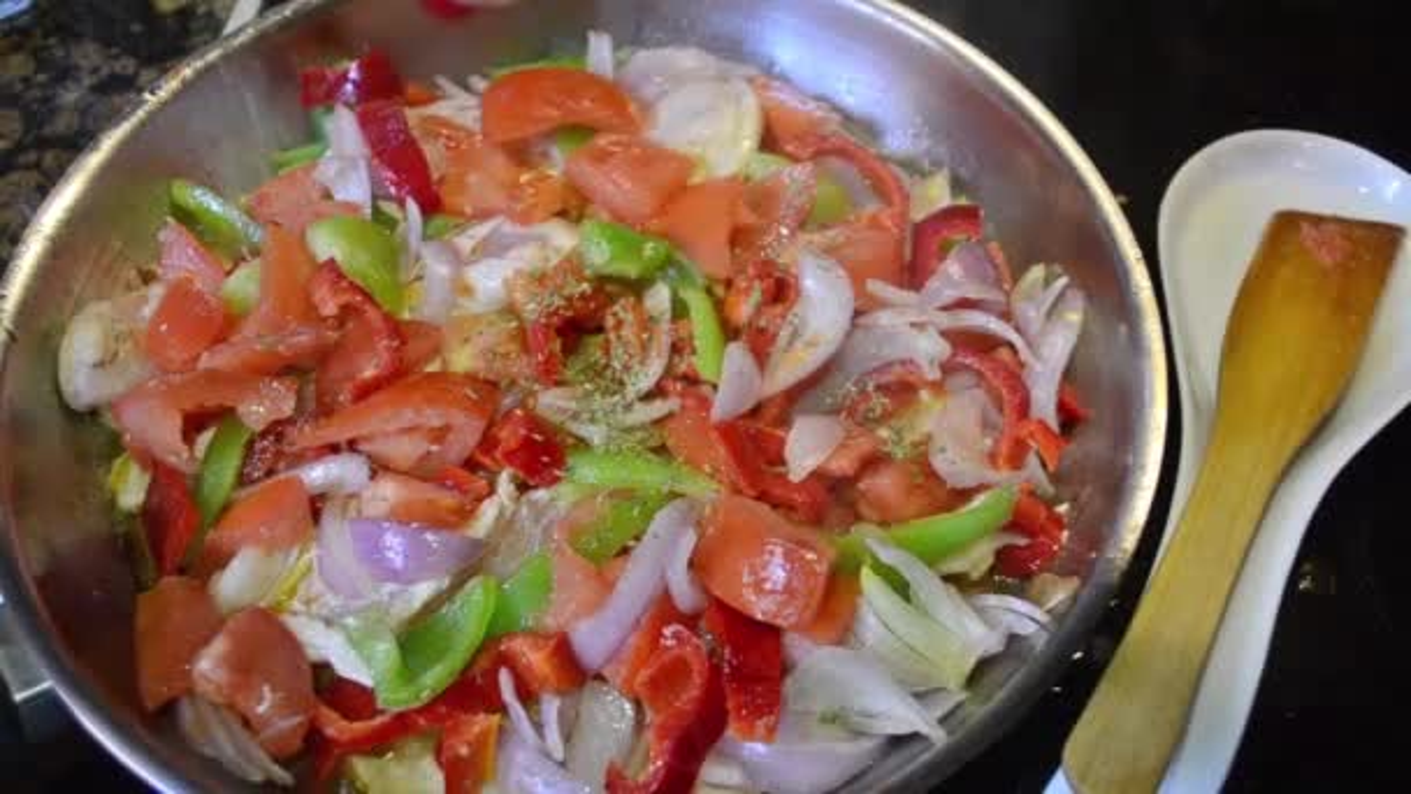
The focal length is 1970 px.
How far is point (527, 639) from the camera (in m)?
0.45
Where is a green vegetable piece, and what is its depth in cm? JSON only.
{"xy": [936, 530], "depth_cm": 46.7}
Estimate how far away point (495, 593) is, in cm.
45.0
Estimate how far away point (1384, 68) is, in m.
0.64
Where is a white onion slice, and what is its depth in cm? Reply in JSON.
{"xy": [632, 588], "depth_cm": 44.9}
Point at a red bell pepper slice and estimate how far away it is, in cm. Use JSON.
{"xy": [356, 342], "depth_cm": 48.8}
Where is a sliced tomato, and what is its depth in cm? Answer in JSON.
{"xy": [411, 412], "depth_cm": 47.2}
